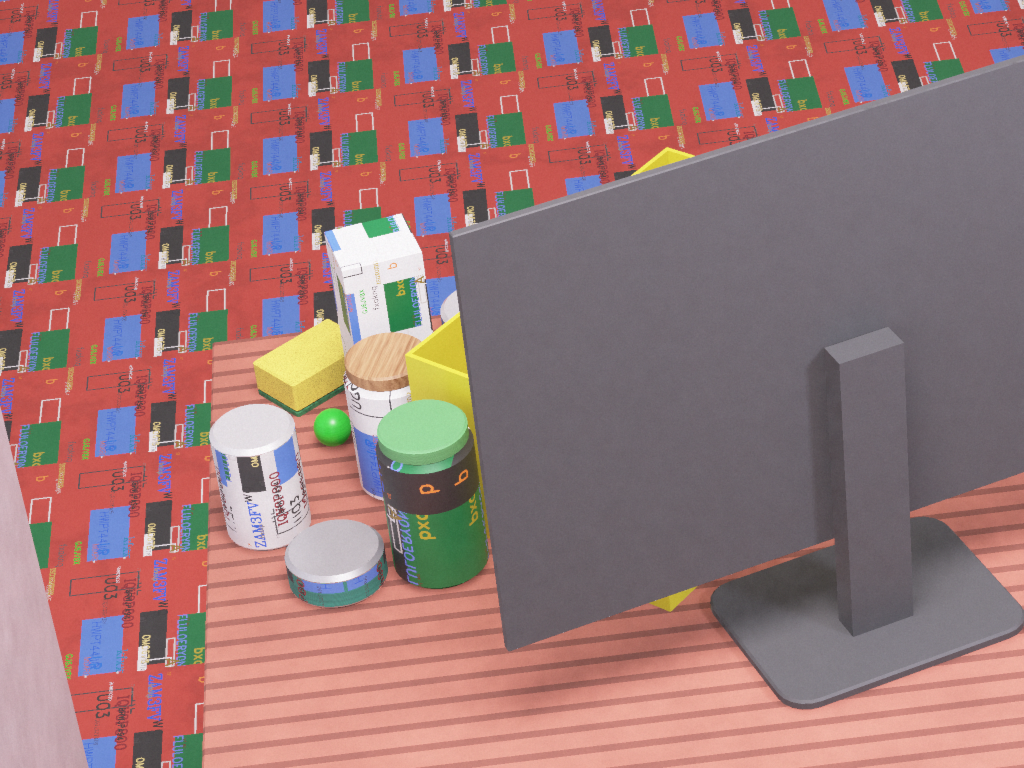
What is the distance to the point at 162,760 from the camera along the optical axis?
3668 mm

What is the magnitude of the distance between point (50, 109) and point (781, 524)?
9.159 ft

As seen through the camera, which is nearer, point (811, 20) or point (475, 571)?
point (475, 571)

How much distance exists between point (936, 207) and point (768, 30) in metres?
2.67

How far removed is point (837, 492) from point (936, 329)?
15.0 centimetres

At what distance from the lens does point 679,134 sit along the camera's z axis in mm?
4723

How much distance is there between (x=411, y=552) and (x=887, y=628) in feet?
1.32

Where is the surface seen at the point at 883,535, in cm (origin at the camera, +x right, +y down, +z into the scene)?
(29.4, 12.0, 243.9)

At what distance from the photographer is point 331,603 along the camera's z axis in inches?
101.98

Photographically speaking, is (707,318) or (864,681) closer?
(707,318)

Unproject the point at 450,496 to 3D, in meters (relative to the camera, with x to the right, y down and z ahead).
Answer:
(-0.051, 0.093, 2.546)

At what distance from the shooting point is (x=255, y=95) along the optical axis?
4.96 m

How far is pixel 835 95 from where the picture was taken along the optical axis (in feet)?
15.65

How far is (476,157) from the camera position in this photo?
15.516ft

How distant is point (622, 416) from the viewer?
2308mm

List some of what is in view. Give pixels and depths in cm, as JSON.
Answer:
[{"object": "jar", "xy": [432, 494], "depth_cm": 254.0}, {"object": "can", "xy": [260, 476], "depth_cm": 262.1}]

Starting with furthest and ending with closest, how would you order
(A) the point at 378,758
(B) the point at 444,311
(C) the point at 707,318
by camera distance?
(B) the point at 444,311 → (A) the point at 378,758 → (C) the point at 707,318

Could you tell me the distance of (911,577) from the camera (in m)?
2.48
